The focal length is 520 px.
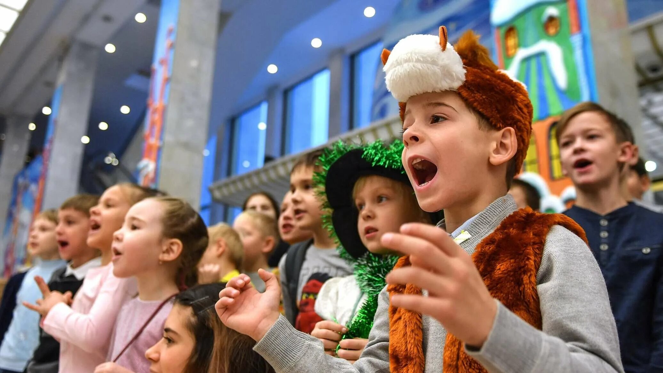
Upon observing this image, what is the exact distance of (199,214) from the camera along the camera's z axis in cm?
251

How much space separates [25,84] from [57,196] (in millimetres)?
3746

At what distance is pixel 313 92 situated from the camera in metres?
13.1

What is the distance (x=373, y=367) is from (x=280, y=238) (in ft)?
7.81

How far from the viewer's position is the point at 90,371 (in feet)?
6.93

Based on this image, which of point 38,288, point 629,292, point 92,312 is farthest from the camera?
point 38,288

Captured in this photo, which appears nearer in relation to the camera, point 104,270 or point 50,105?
point 104,270

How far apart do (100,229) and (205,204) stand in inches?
518

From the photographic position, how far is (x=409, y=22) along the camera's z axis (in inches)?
365

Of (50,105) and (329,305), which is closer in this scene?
(329,305)

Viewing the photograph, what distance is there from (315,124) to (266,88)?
2125mm

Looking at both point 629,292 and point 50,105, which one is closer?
point 629,292

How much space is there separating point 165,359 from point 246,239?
1.58 meters

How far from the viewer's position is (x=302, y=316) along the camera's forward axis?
2.03 meters

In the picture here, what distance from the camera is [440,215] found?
1770mm

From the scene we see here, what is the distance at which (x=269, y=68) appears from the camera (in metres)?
13.1

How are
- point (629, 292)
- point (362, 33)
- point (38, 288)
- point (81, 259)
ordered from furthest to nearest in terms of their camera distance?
1. point (362, 33)
2. point (38, 288)
3. point (81, 259)
4. point (629, 292)

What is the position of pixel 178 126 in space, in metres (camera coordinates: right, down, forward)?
(-1.60, -0.63, 5.49)

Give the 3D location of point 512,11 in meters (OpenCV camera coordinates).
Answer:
(1.43, -1.39, 4.14)

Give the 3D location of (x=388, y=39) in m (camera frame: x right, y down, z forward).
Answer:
(1.03, -2.66, 9.46)

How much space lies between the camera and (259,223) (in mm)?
3270

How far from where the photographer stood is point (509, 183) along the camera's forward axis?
116 centimetres

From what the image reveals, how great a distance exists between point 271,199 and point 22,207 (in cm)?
1026
